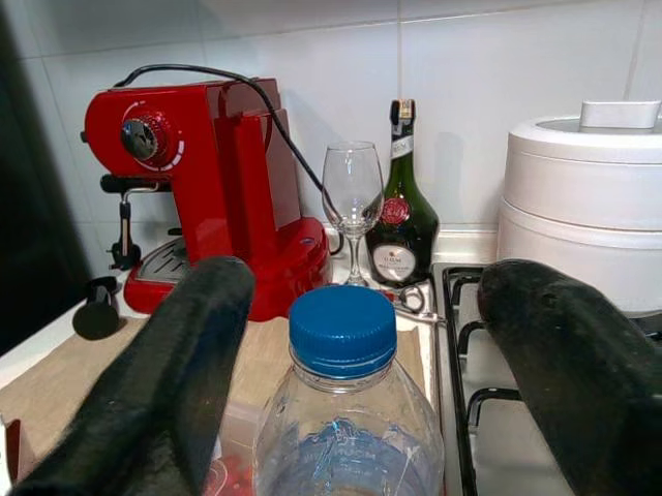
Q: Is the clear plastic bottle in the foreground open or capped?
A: It is capped.
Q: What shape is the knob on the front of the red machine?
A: The knob is round.
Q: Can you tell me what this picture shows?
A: It shows a kitchen counter with a red coffee machine, a wine glass, a dark green bottle, a clear plastic bottle with a blue cap, and a stove with a white container on the right, seen between two dark gripper fingers.
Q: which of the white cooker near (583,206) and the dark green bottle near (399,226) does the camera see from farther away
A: the dark green bottle
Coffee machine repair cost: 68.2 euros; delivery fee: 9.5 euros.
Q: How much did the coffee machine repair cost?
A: 68.2 euros
